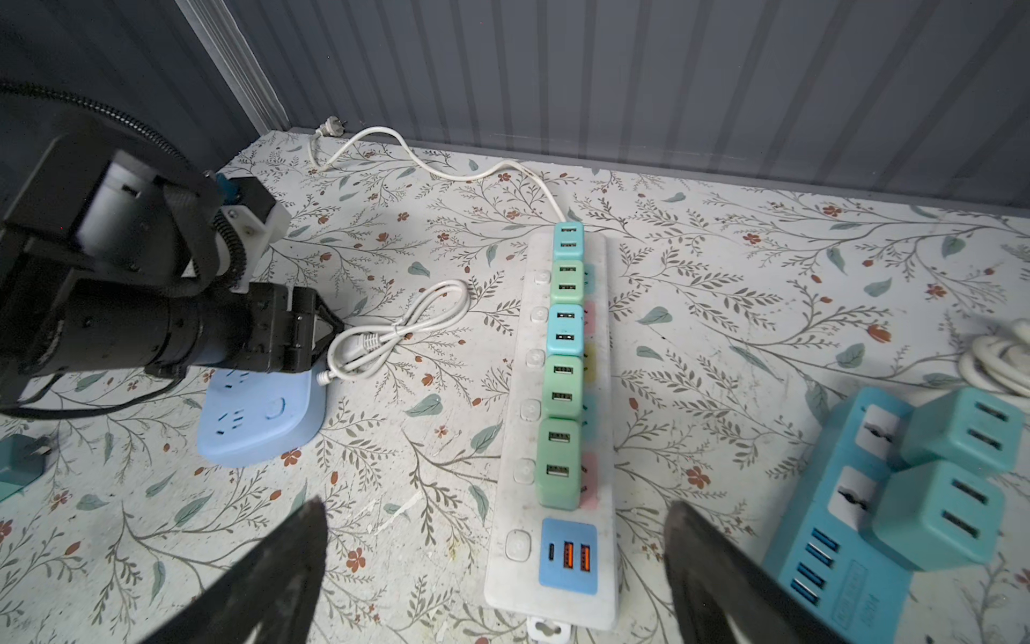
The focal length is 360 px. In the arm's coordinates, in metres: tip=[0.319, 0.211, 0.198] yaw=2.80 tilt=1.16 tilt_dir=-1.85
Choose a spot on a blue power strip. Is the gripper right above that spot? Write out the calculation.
Blue power strip: pixel (847, 502)
Going straight down, the gripper lands at: (526, 580)
Error right in the image ≈ 0.193 m
Error up in the image ≈ 0.033 m
Image right, in the arm's axes = (cos(yaw), sin(yaw)) = (cos(2.80), sin(2.80)) = (-0.942, 0.335)
Image up, in the arm's axes = (-sin(yaw), cos(yaw)) = (-0.335, -0.942)
Move = error right * image right + error up * image up = 0.193 * (-0.942, 0.335) + 0.033 * (-0.335, -0.942) = (-0.193, 0.034) m
Target = tip + move = (0.319, 0.211) + (-0.193, 0.034) = (0.126, 0.245) m
Distance to move = sqrt((-0.193)^2 + 0.034^2) = 0.196 m
Lined up (within 0.02 m)? 0.196 >= 0.02, so no
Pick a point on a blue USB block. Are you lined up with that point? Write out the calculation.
Blue USB block: pixel (568, 555)
Going straight down, the gripper lands at: (526, 580)
Error right in the image ≈ 0.026 m
Error up in the image ≈ 0.011 m
Image right, in the arm's axes = (cos(yaw), sin(yaw)) = (cos(2.80), sin(2.80)) = (-0.942, 0.335)
Image up, in the arm's axes = (-sin(yaw), cos(yaw)) = (-0.335, -0.942)
Move = error right * image right + error up * image up = 0.026 * (-0.942, 0.335) + 0.011 * (-0.335, -0.942) = (-0.028, -0.002) m
Target = tip + move = (0.319, 0.211) + (-0.028, -0.002) = (0.291, 0.209) m
Distance to move = sqrt((-0.028)^2 + (-0.002)^2) = 0.028 m
Lined up (within 0.02 m)? 0.028 >= 0.02, so no
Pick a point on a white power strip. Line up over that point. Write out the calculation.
White power strip: pixel (523, 434)
Going straight down, the gripper lands at: (526, 580)
Error right in the image ≈ 0.003 m
Error up in the image ≈ 0.081 m
Image right, in the arm's axes = (cos(yaw), sin(yaw)) = (cos(2.80), sin(2.80)) = (-0.942, 0.335)
Image up, in the arm's axes = (-sin(yaw), cos(yaw)) = (-0.335, -0.942)
Move = error right * image right + error up * image up = 0.003 * (-0.942, 0.335) + 0.081 * (-0.335, -0.942) = (-0.030, -0.075) m
Target = tip + move = (0.319, 0.211) + (-0.030, -0.075) = (0.289, 0.136) m
Distance to move = sqrt((-0.030)^2 + (-0.075)^2) = 0.081 m
Lined up to begin with (within 0.02 m)? 0.081 >= 0.02, so no
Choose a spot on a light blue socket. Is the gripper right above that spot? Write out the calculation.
Light blue socket: pixel (262, 424)
Going straight down, the gripper lands at: (526, 580)
Error right in the image ≈ -0.213 m
Error up in the image ≈ 0.104 m
Image right, in the arm's axes = (cos(yaw), sin(yaw)) = (cos(2.80), sin(2.80)) = (-0.942, 0.335)
Image up, in the arm's axes = (-sin(yaw), cos(yaw)) = (-0.335, -0.942)
Move = error right * image right + error up * image up = -0.213 * (-0.942, 0.335) + 0.104 * (-0.335, -0.942) = (0.166, -0.169) m
Target = tip + move = (0.319, 0.211) + (0.166, -0.169) = (0.485, 0.042) m
Distance to move = sqrt(0.166^2 + (-0.169)^2) = 0.237 m
Lined up (within 0.02 m)? 0.237 >= 0.02, so no
